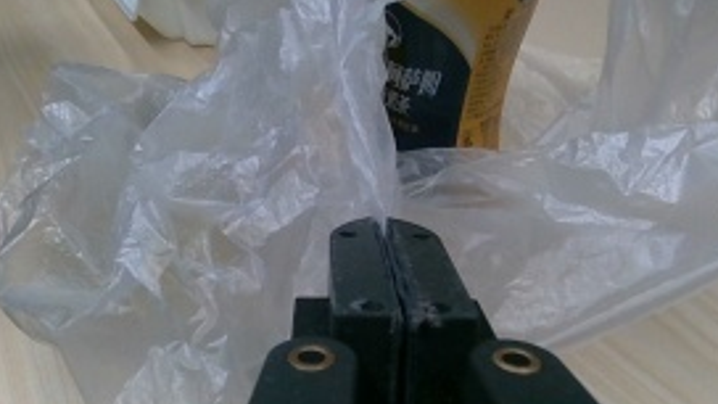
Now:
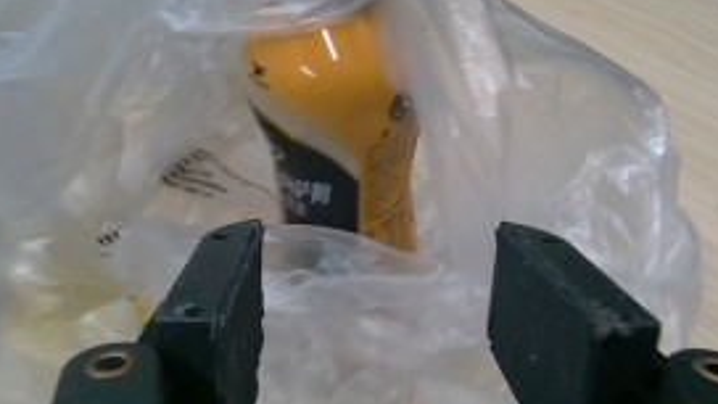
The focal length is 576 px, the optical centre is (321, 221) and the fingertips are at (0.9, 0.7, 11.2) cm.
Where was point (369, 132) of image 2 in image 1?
[494, 11]
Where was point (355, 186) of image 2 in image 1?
[467, 75]
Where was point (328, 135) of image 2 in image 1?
[456, 14]
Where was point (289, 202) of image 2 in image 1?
[391, 97]
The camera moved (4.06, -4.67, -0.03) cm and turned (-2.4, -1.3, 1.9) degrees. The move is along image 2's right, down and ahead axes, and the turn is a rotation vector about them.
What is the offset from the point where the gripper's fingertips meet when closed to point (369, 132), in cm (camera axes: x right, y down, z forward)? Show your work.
Same point in image 1: (494, 11)
Lens distortion: small
Corrected for the turn = (494, 11) rotated by (2.4, 1.3, -1.9) degrees = (504, -24)
Parallax in y = -24 − 132 = -156 px
Pixels from centre = -24 − 221 = -245 px
Depth = (focal length × move down − pixels from centre × move ahead) ÷ parallax = (576 × (-4.67) − (-245) × (-0.03)) ÷ (-156) = (-2689.92 − 7.35) ÷ (-156) = -2697.27 ÷ (-156) = 17.3 cm
Right of the camera = (x − centre x) × depth ÷ focal length = (369 − 321) × 17.3 ÷ 576 = 1.4 cm
Down from the camera = (y − centre y) × depth ÷ focal length = (132 − 221) × 17.3 ÷ 576 = -2.7 cm
Offset = (right, down, depth) − fingertips = (1.4, -2.7, 17.3) − (0.9, 0.7, 11.2) = (0.5, -3.4, 6.1) cm
Would closing now pinch that exact spot? no
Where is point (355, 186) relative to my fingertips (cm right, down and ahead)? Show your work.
Same point in image 1: (467, 75)
Lens distortion: small
Corrected for the turn = (467, 75) rotated by (2.4, 1.3, -1.9) degrees = (477, 43)
Parallax in y = 43 − 186 = -143 px
Pixels from centre = 43 − 221 = -178 px
Depth = (focal length × move down − pixels from centre × move ahead) ÷ parallax = (576 × (-4.67) − (-178) × (-0.03)) ÷ (-143) = (-2689.92 − 5.34) ÷ (-143) = -2695.26 ÷ (-143) = 18.8 cm
Right of the camera = (x − centre x) × depth ÷ focal length = (355 − 321) × 18.8 ÷ 576 = 1.1 cm
Down from the camera = (y − centre y) × depth ÷ focal length = (186 − 221) × 18.8 ÷ 576 = -1.1 cm
Offset = (right, down, depth) − fingertips = (1.1, -1.1, 18.8) − (0.9, 0.7, 11.2) = (0.2, -1.8, 7.6) cm
Would closing now pinch that exact spot? no
